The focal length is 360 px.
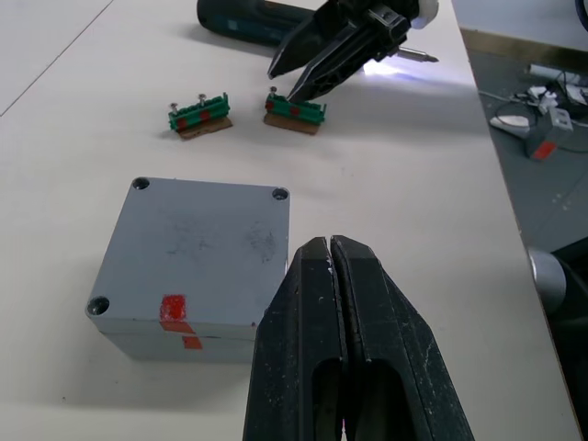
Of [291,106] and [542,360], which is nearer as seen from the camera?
[542,360]

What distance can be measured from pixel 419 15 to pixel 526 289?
210mm

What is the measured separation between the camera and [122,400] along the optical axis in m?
0.165

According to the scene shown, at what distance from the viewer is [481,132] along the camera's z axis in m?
0.325

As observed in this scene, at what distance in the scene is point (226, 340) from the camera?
150mm

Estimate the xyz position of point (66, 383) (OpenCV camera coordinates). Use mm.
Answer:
(-107, 77, 167)

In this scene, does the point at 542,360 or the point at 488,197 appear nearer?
the point at 542,360

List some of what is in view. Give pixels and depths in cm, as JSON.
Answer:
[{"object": "flat lid", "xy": [197, 241], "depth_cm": 15.5}]

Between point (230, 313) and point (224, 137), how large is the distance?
0.177m

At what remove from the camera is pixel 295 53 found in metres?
0.296

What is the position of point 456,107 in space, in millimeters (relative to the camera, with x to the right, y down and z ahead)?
(156, -109, 345)

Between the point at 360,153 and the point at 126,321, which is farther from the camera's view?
the point at 360,153

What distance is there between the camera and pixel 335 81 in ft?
0.922

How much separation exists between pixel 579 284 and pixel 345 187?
9.28 inches

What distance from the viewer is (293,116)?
11.43 inches

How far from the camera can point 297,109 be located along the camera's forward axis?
28.5cm

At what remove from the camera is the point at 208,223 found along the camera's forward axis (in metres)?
0.160

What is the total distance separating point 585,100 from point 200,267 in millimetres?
1808
